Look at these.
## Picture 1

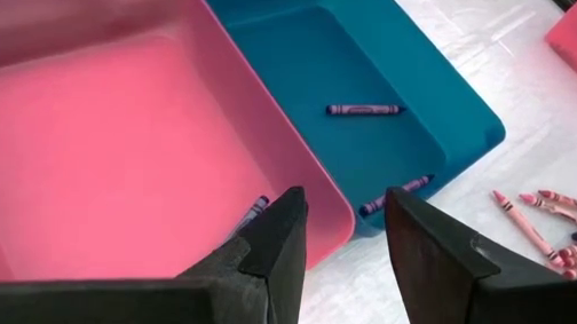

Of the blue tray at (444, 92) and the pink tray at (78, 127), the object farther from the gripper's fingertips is the blue tray.
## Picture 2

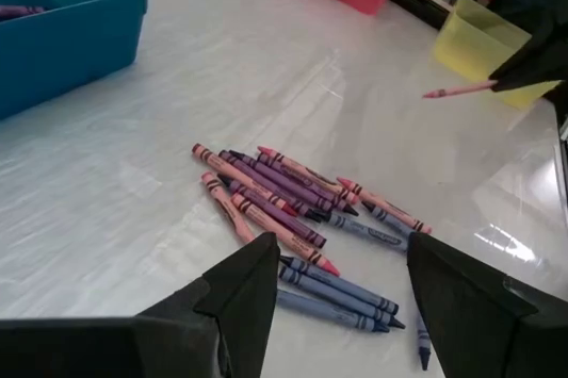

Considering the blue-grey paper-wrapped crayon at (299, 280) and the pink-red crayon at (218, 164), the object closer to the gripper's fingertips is the blue-grey paper-wrapped crayon.
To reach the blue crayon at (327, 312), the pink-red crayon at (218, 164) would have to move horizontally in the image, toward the right.
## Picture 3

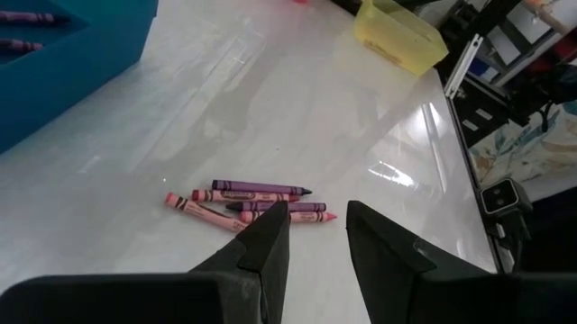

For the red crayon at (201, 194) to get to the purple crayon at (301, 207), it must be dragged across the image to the right.
